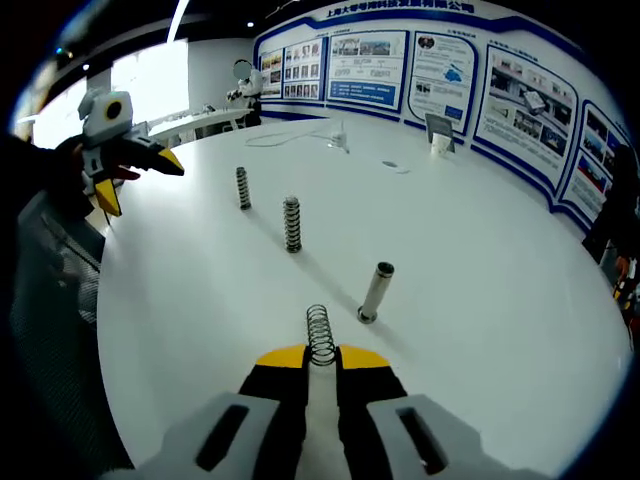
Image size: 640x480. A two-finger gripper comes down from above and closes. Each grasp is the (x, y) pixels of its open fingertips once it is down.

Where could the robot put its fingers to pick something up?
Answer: [[353, 287], [396, 304]]

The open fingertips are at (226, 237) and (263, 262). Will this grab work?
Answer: No

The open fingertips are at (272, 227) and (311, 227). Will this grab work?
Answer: Yes

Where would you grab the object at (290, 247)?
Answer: [[268, 226], [315, 229]]

